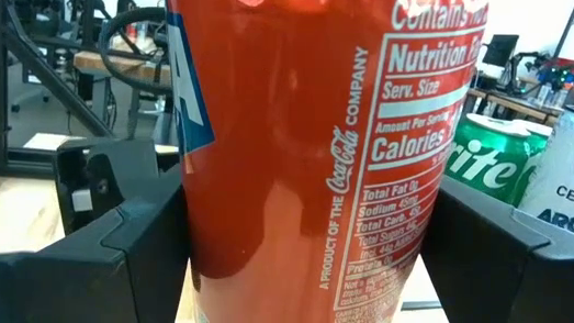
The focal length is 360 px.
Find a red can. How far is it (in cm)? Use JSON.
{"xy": [327, 17], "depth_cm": 5.4}
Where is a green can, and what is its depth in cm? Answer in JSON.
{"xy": [491, 153], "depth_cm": 30.7}
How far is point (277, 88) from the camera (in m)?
0.06
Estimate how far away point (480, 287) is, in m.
0.07
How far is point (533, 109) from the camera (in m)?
2.98
